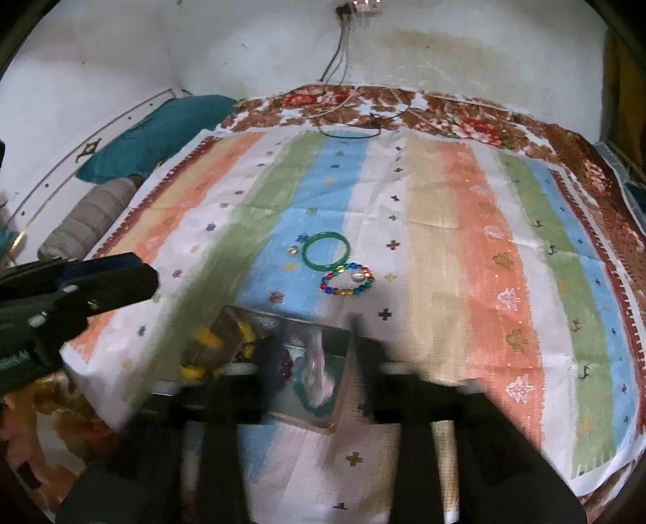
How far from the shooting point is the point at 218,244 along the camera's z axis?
40.5cm

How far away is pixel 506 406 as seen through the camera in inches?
7.45

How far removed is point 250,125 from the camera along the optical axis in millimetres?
787

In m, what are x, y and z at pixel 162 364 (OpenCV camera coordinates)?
(-0.210, 0.134, 0.259)

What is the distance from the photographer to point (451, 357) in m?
0.24

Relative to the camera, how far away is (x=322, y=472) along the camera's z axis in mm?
173

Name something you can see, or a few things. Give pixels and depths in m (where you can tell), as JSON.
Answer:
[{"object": "teal pillow", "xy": [154, 137], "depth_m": 0.642}, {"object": "white bead bracelet", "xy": [317, 371]}]

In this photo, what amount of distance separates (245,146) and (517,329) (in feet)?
2.58

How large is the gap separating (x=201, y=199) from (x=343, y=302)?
0.41m

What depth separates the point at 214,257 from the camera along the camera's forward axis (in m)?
0.38

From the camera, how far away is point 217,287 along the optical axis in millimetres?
341

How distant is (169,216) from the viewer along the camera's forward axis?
1.589ft

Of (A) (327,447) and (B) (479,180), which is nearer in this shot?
(A) (327,447)

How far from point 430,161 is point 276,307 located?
0.48 meters

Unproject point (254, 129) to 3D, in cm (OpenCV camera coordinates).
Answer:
(-23.5, -47.0, 75.7)

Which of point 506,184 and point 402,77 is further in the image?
point 402,77

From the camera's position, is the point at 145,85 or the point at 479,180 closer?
the point at 479,180

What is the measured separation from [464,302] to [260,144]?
0.67 metres
